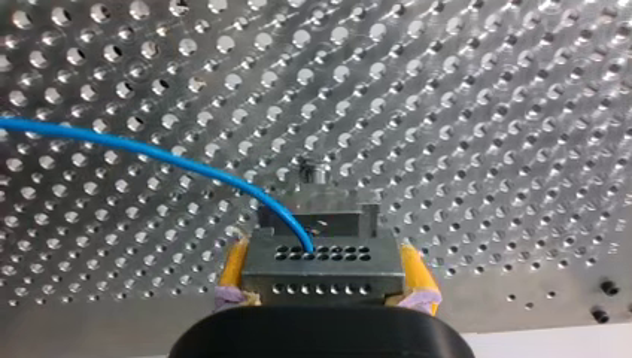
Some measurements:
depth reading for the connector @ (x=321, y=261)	4.6in.
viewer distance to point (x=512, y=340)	14.8in.
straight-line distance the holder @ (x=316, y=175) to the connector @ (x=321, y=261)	6.1in.
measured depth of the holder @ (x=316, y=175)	10.6in.
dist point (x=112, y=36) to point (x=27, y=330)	9.8in.
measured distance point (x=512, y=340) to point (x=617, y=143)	7.3in.
